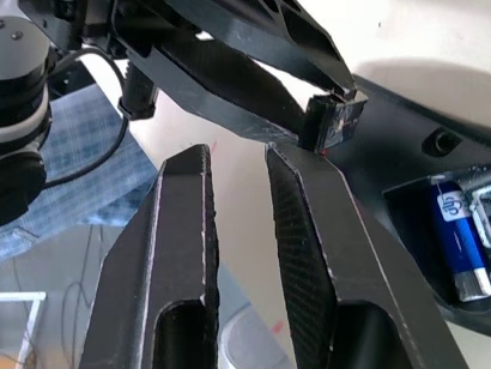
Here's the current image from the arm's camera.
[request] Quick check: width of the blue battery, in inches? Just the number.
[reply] 0.4
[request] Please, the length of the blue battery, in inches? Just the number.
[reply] 1.4
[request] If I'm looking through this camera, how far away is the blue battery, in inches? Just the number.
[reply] 5.5
